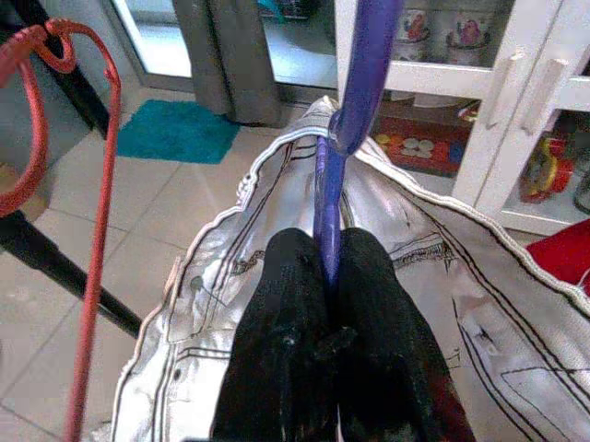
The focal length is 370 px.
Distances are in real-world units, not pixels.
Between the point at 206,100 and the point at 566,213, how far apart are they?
102.8 cm

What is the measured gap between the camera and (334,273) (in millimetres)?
78

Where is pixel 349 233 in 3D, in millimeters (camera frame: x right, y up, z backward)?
(13, -4, -87)

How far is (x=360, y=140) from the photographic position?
0.07 meters

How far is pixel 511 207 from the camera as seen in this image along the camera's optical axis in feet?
2.84

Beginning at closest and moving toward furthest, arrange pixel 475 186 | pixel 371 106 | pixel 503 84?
pixel 371 106, pixel 503 84, pixel 475 186

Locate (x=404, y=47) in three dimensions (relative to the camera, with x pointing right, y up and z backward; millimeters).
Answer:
(211, 326, -715)

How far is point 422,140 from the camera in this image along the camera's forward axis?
962 mm

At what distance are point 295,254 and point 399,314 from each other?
0.93 inches

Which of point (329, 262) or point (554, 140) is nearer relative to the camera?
point (329, 262)

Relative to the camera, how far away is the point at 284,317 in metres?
0.06

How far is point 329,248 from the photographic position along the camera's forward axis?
0.265 feet

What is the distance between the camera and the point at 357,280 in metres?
0.07

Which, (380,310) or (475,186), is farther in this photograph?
(475,186)

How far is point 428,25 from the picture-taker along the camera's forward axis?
68.7cm

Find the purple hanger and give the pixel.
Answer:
[333,176]

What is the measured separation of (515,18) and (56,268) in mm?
686

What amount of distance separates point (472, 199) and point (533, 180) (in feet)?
0.43
